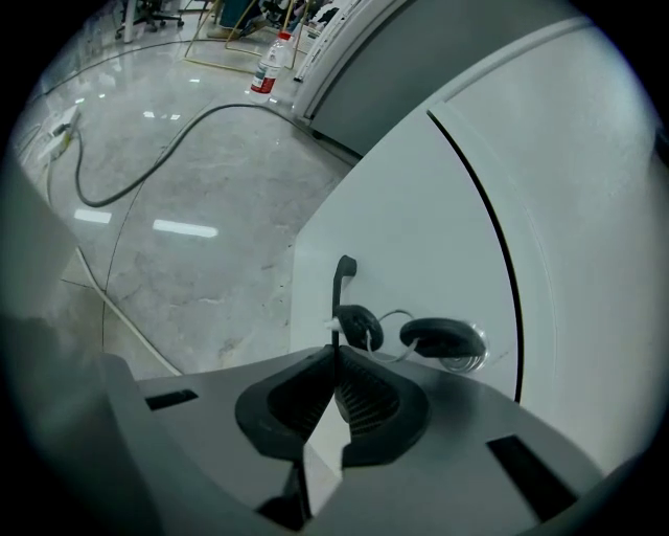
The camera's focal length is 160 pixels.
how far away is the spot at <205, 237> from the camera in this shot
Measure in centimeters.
~20.4 cm.
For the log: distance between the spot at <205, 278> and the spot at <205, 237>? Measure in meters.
~0.067 m.
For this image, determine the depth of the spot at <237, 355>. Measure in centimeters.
~19.2 cm.
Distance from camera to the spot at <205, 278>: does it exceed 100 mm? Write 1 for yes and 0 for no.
1
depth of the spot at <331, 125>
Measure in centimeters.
~34.3 cm.
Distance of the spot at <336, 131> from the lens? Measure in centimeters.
~36.2 cm.
